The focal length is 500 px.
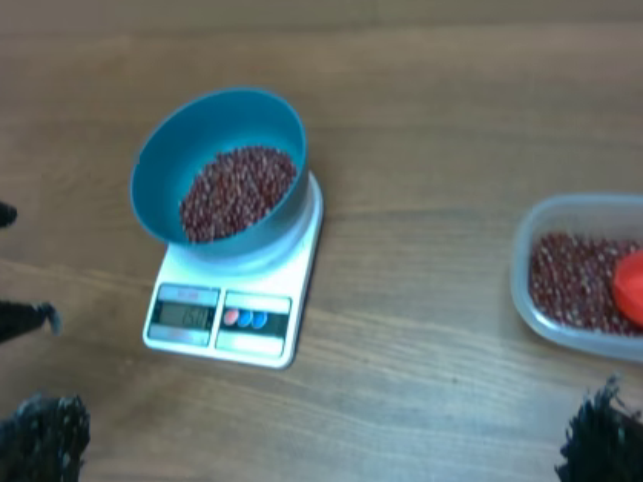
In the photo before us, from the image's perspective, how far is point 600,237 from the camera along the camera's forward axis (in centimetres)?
40.2

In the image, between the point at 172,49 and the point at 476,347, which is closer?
the point at 476,347

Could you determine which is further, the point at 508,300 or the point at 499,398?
the point at 508,300

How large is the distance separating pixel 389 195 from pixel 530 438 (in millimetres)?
253

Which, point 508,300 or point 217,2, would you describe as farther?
point 217,2

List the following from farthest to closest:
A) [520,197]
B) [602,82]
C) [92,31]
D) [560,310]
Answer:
[92,31] → [602,82] → [520,197] → [560,310]

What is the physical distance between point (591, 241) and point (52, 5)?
776 mm

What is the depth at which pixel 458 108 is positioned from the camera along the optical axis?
533 millimetres

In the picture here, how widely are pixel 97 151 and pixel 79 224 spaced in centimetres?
10.9

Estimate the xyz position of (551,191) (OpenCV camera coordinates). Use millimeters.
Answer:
(217, -47, 464)

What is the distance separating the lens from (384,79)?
0.578m

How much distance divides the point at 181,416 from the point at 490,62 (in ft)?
1.603

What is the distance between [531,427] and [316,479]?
0.575 feet

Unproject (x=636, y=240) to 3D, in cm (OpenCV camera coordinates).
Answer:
(25.3, -0.1, 39.3)

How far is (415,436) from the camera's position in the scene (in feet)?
1.307

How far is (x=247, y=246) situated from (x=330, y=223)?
0.107m

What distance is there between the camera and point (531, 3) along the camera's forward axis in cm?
54.1

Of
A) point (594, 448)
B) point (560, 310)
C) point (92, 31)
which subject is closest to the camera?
point (594, 448)

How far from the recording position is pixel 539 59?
536 mm

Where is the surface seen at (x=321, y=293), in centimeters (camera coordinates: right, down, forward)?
(0.0, 5.0, 47.5)

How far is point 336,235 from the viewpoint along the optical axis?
0.500 metres

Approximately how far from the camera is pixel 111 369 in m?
0.495

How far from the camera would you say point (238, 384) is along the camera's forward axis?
0.455 metres
